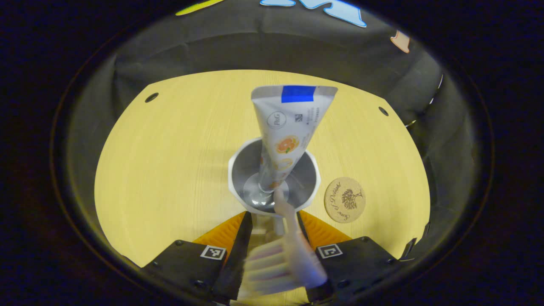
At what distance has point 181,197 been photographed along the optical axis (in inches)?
7.09

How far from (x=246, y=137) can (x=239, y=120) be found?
2.06 inches

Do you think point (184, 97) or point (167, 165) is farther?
point (184, 97)

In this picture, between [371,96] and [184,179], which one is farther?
[371,96]

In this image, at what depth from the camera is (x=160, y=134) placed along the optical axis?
22.9 centimetres

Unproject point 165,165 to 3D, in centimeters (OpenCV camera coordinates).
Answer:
(-20.2, 2.1, 20.0)

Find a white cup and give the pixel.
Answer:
(243,163)

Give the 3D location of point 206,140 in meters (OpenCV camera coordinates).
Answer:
(-0.122, -0.034, 0.235)

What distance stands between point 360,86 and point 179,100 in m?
0.68

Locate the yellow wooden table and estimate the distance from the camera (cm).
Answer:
(170,149), 21.6 cm

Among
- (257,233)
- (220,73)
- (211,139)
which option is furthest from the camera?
(220,73)

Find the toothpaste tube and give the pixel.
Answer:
(289, 127)

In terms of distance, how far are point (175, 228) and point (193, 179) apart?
0.11 meters

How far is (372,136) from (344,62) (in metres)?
0.34

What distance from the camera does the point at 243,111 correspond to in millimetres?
278

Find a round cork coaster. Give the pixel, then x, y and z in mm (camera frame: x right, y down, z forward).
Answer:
[344,199], at (135, 92, 211)

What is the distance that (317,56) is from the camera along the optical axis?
33.0 centimetres

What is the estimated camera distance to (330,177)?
0.758ft

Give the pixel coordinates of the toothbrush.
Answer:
(284, 250)

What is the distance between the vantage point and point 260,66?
1.245 feet

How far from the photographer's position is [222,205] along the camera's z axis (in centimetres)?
18.7

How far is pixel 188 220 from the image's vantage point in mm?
165
